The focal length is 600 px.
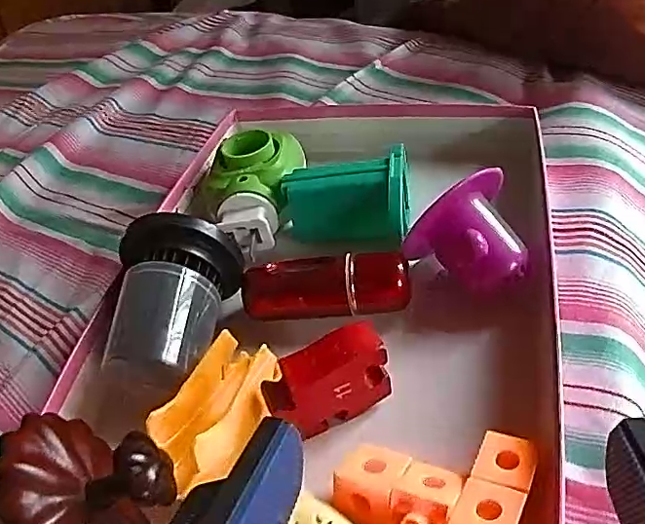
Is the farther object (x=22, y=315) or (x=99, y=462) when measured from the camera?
(x=22, y=315)

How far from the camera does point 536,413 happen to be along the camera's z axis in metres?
0.204

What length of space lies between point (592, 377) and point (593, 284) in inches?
1.96

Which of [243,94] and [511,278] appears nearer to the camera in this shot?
[511,278]

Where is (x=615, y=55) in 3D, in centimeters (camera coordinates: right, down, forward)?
(20.3, -15.1, 37.1)

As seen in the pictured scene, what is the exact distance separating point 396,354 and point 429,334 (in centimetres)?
1.7

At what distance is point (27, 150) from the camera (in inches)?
18.80

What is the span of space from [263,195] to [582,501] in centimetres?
19.8

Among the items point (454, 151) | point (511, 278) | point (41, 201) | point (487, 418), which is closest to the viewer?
point (487, 418)

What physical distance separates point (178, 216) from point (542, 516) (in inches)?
7.05

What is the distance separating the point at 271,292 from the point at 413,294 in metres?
0.063

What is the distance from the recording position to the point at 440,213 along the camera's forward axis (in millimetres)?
240

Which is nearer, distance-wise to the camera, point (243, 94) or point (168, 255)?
point (168, 255)

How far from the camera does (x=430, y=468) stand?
18.0 centimetres

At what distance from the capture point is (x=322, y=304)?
250 mm

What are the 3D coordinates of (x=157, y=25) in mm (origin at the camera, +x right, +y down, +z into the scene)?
(-207, -275, 658)

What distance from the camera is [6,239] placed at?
38.1 centimetres

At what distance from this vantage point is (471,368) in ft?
0.753

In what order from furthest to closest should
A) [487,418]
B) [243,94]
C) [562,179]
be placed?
[243,94]
[562,179]
[487,418]

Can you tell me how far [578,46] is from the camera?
387 mm

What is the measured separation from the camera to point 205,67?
510 millimetres

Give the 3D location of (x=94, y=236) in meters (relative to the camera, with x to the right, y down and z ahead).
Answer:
(-0.144, -0.016, 0.357)

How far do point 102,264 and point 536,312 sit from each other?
23.7 cm
